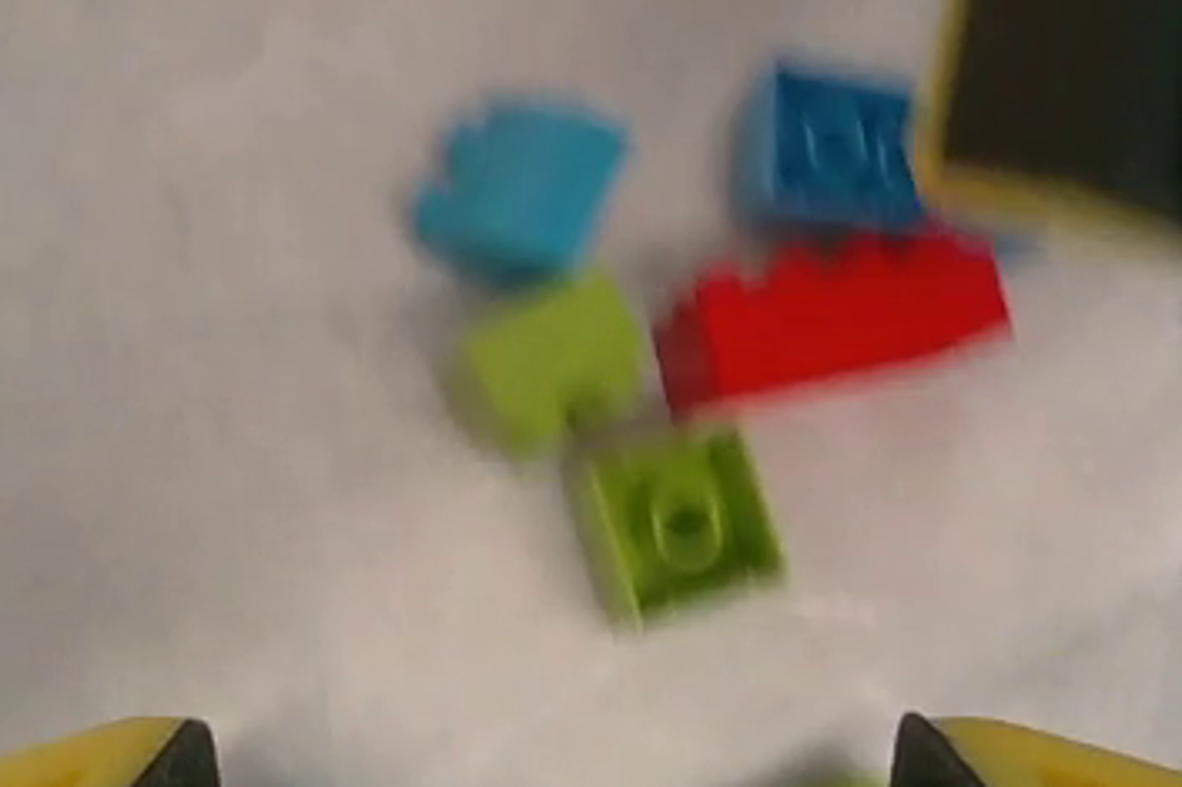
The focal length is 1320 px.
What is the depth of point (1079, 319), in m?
0.300
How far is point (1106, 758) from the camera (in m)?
0.080
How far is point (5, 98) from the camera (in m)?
0.261
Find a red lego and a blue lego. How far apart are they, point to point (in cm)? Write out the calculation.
Red lego: at (875, 303), depth: about 25.5 cm
Blue lego: at (510, 205), depth: about 24.9 cm
Difference across the image: about 7.3 cm
Depth difference = 25.5 - 24.9 = 0.6 cm
Total distance = sqrt(difference across the image^2 + depth difference^2) = sqrt(7.3^2 + 0.6^2) = 7.3 cm
